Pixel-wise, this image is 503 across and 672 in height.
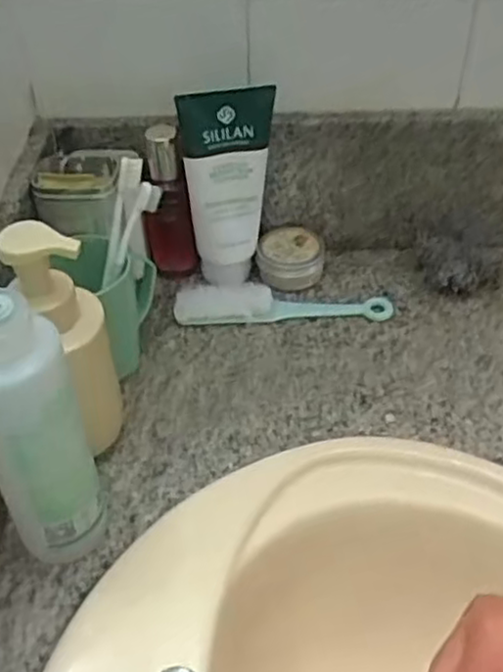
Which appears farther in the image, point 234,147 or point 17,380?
point 234,147

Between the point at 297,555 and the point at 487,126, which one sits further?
the point at 487,126

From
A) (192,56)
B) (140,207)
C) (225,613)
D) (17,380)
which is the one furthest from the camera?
(192,56)

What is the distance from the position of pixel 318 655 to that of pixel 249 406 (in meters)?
0.20

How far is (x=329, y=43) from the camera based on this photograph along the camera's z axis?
2.012 feet

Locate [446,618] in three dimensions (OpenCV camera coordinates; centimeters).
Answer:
(14.0, 20.1, 52.1)

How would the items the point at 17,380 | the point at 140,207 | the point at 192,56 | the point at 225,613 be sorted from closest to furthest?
the point at 17,380
the point at 225,613
the point at 140,207
the point at 192,56

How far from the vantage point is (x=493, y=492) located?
0.54m

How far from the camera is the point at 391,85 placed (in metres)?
0.66

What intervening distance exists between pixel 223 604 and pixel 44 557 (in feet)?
0.42

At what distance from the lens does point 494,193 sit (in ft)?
2.35

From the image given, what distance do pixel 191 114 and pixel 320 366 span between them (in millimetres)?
247

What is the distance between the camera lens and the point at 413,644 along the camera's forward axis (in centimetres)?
52.1

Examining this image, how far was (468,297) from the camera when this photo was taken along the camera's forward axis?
70.0cm

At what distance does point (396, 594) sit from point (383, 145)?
40.2cm

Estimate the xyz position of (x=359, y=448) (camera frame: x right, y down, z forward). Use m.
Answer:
(0.085, 0.087, 0.568)

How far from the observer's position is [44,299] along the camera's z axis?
47.7 cm

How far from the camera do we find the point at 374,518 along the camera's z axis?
1.757 feet

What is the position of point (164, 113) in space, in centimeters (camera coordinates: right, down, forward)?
(-8.2, -21.2, 68.5)

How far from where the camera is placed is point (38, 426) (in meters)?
0.42

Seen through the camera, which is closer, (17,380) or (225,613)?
(17,380)

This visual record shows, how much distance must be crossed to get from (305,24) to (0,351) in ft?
1.26

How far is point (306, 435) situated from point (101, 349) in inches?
7.20
